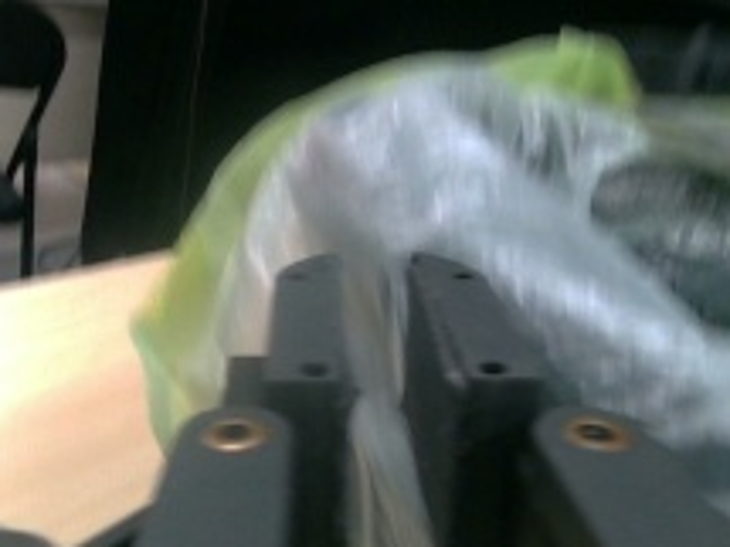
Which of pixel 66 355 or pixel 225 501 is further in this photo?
pixel 66 355

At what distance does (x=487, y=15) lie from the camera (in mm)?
1379

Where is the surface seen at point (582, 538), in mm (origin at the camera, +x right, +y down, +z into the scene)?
(18, 22, 63)

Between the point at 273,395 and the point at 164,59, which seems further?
the point at 164,59

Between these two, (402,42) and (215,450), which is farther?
(402,42)

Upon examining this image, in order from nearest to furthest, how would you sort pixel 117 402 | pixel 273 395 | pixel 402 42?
pixel 273 395 → pixel 117 402 → pixel 402 42

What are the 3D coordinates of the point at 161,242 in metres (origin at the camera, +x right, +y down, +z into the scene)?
(-0.514, -0.077, 1.810)

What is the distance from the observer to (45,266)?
186.3 cm

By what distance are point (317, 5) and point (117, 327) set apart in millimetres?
1194

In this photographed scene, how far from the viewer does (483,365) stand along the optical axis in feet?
0.27

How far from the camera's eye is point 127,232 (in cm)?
173.2

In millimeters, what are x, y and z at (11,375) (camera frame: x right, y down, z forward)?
(-235, 68, 470)

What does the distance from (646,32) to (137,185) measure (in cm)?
110.2

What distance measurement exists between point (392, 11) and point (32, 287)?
1.11m

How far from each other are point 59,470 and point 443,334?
15.12 inches

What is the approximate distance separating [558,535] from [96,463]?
409 mm

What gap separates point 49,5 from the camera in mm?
1630

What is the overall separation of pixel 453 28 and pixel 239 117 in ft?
1.87

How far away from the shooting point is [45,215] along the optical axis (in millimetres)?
1980

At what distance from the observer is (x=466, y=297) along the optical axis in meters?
0.10

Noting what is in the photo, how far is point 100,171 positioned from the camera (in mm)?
1600

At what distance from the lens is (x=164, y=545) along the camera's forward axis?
0.06m

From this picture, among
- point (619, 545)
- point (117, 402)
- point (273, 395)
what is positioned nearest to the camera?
point (619, 545)
